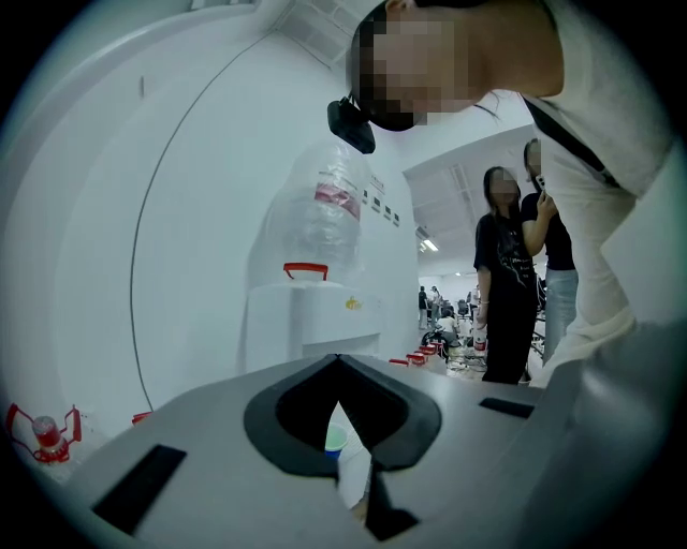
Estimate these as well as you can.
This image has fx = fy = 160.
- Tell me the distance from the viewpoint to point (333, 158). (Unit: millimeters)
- Around 461 mm.
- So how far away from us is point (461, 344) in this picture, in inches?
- Around 135.9 in.
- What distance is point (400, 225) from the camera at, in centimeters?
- Around 123.7 cm.
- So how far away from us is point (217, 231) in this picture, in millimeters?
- Around 390 mm.
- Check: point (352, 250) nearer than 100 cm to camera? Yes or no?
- Yes.
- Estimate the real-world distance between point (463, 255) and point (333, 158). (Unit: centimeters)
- Around 636.7 cm.
